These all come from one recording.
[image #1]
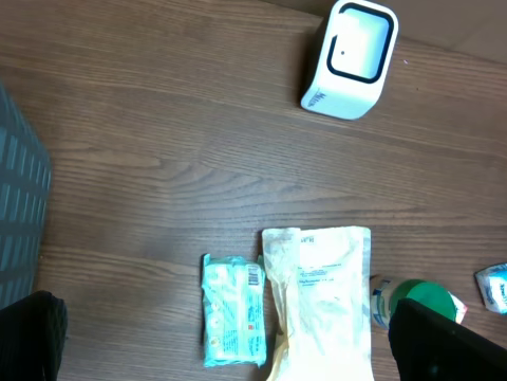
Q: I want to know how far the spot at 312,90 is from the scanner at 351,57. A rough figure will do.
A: Roughly 6 centimeters
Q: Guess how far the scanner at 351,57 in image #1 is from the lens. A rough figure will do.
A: Roughly 43 centimeters
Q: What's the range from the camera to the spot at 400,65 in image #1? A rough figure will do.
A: Roughly 53 centimeters
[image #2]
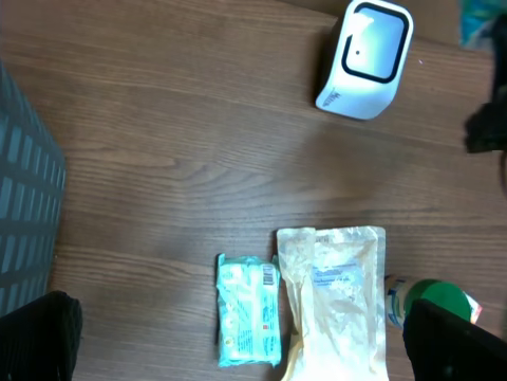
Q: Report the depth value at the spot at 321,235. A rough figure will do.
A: Roughly 44 centimeters
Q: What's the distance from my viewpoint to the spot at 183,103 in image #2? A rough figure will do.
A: Roughly 44 centimeters
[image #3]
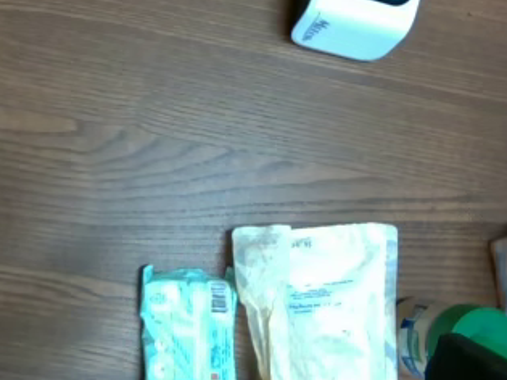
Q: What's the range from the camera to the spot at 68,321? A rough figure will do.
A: Roughly 39 centimeters
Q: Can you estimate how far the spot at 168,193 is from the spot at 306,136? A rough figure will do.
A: Roughly 13 centimeters
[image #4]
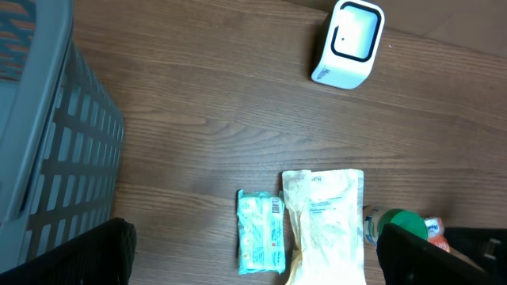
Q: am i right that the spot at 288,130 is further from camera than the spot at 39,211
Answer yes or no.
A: Yes
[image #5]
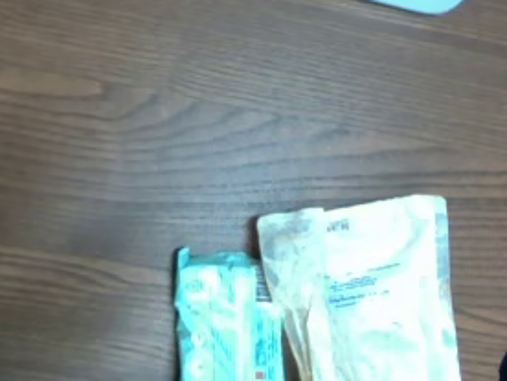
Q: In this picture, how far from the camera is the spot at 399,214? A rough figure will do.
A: Roughly 44 centimeters
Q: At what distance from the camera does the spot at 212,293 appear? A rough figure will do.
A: Roughly 41 centimeters
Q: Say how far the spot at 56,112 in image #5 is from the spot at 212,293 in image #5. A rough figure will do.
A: Roughly 17 centimeters
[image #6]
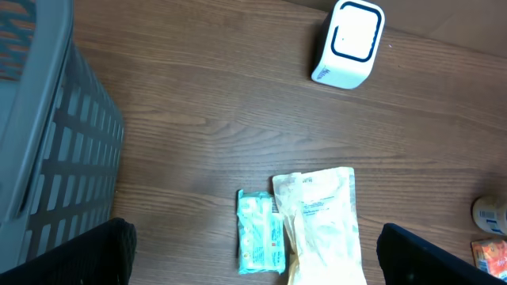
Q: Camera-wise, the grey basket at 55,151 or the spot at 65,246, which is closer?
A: The spot at 65,246
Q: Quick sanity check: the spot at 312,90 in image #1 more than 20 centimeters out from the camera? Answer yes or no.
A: Yes
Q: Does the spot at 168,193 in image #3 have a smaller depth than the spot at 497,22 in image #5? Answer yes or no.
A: Yes
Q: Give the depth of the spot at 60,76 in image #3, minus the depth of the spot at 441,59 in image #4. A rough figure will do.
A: -12 centimeters
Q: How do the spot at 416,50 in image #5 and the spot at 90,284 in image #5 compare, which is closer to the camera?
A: The spot at 90,284 in image #5
